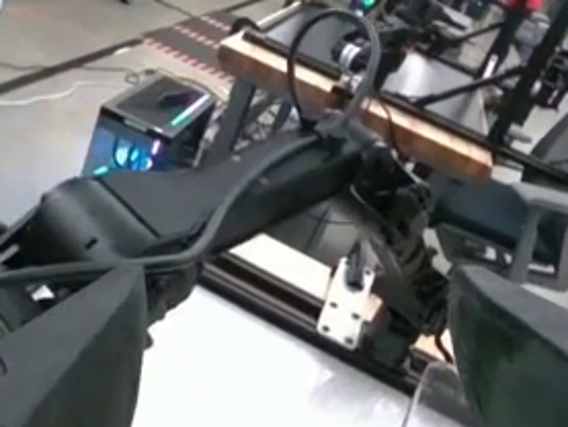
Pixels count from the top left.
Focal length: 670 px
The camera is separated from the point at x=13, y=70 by 3193 mm.
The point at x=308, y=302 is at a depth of 841 mm.
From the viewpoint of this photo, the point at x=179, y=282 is 322 mm away.
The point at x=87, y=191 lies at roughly 321 mm from the camera.
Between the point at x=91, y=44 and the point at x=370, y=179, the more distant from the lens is the point at x=91, y=44.
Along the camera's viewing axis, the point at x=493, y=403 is 95 mm out.
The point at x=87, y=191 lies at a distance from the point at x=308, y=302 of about 548 mm.
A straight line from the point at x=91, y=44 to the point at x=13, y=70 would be 779 mm long.
